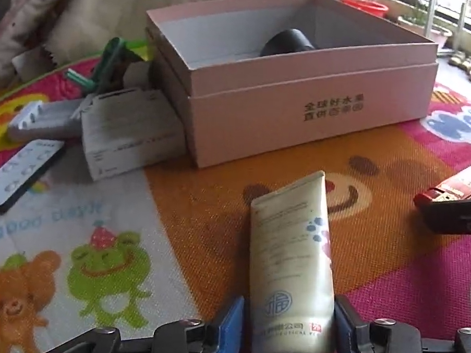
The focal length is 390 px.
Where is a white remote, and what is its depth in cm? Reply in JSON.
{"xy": [8, 184], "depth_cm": 21.4}
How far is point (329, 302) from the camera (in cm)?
13.4
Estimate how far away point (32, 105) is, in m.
0.285
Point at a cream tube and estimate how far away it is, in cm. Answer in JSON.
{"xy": [291, 290], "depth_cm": 13.4}
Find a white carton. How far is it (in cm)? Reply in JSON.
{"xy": [132, 127], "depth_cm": 23.9}
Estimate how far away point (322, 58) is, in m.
0.232
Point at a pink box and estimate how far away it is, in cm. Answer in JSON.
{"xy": [370, 73], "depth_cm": 25.4}
